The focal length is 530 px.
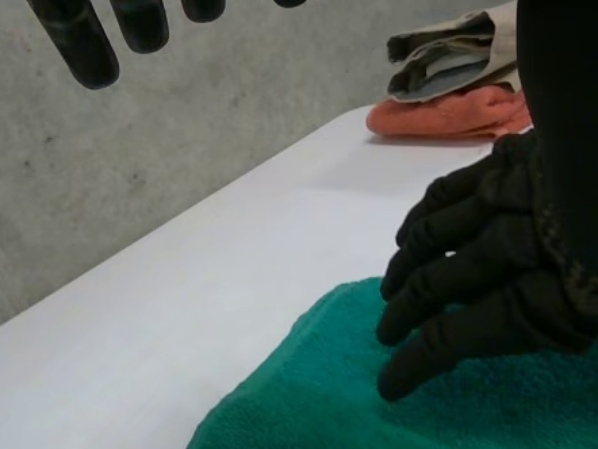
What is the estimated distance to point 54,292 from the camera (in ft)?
2.164

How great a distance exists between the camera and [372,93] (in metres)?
1.022

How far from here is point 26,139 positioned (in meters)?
0.627

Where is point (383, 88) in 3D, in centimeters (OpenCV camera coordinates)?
(16.7, -27.0, 104.2)

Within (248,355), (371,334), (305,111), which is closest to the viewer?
(371,334)

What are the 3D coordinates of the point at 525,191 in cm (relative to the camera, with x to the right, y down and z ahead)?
(8.1, -1.2, 18.8)

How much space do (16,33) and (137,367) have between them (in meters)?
0.435

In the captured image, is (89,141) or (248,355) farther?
(89,141)

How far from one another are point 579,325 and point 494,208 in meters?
0.051

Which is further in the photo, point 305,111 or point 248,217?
point 305,111

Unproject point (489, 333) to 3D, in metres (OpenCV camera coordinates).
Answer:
(0.064, 0.037, 0.180)

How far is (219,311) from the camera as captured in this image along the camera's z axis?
17.67 inches

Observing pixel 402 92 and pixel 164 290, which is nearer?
pixel 164 290

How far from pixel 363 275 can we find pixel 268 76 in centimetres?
52.8

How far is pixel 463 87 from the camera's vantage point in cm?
56.5

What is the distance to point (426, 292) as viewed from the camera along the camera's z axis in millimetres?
206

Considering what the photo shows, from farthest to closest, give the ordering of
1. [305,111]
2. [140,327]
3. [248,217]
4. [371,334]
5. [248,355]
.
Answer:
[305,111], [248,217], [140,327], [248,355], [371,334]

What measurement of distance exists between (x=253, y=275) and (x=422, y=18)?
849 mm

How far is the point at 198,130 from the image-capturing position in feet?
2.551

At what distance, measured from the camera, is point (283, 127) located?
0.882m

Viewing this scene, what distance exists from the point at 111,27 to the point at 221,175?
0.254m

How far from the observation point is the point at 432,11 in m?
1.133

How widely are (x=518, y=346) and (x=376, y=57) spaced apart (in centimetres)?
92.7
